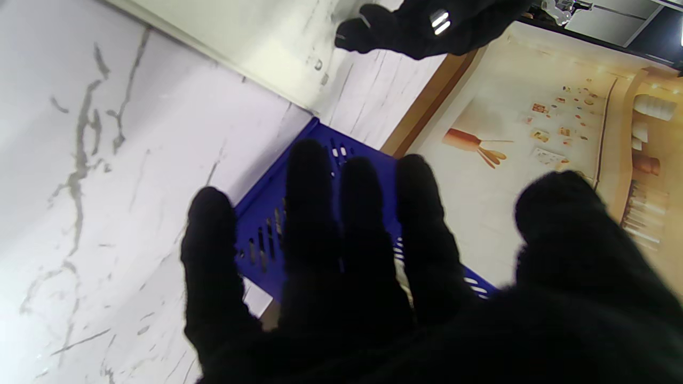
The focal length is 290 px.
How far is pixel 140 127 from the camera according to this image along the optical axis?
14.8 cm

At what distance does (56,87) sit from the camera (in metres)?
0.108

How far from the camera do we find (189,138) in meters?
0.182

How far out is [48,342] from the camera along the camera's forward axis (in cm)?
15.6

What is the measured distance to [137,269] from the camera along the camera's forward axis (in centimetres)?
19.4

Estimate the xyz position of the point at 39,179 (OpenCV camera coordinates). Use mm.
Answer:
(-120, -5, 117)

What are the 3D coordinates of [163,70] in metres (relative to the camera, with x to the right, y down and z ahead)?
(-0.085, -0.061, 0.144)

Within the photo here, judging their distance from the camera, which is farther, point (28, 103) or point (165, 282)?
point (165, 282)

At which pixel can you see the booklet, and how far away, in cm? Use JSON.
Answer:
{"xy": [256, 48], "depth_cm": 19.3}

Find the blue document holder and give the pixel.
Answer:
(368, 153)

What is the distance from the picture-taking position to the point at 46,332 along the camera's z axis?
152 mm

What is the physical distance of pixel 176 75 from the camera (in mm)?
153

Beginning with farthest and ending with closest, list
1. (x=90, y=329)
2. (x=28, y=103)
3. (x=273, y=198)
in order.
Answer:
(x=273, y=198)
(x=90, y=329)
(x=28, y=103)

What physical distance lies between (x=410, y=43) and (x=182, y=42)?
0.168m

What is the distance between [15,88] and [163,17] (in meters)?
0.065

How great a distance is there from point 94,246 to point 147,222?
0.102 feet

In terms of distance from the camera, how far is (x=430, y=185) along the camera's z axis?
0.119 m
